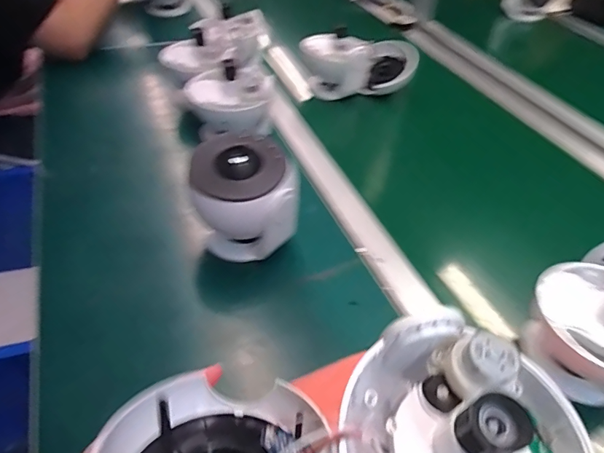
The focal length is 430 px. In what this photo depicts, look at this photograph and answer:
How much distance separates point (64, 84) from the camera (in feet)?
2.389

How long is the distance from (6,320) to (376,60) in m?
1.003

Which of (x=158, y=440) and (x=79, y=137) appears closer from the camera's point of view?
(x=158, y=440)

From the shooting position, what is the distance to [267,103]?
61.2cm

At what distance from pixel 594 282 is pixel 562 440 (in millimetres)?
255

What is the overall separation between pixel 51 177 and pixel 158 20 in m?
0.606

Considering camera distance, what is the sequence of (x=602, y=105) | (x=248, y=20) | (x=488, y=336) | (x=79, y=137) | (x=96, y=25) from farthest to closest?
(x=602, y=105) → (x=96, y=25) → (x=248, y=20) → (x=79, y=137) → (x=488, y=336)

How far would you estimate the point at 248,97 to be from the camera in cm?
58.9

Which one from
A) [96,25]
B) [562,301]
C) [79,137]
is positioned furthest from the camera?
[96,25]

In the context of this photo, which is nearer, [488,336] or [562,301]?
[488,336]

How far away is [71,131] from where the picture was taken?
632 millimetres

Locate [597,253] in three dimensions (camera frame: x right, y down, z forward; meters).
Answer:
(0.315, 0.028, 0.454)

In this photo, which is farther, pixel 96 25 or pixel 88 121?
pixel 96 25

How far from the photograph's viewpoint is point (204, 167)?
43.6 cm

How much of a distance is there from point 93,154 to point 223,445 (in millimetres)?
487

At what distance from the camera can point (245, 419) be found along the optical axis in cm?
26.7

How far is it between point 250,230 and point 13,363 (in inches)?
15.55

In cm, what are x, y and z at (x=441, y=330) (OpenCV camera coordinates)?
(7.1, 5.3, 21.6)

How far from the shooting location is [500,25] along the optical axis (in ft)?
4.028

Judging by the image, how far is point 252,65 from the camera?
80.6 cm

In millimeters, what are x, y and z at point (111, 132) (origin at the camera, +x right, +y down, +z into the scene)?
(-288, -141, 644)

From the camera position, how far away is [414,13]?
3.433ft

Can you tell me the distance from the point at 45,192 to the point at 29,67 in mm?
588
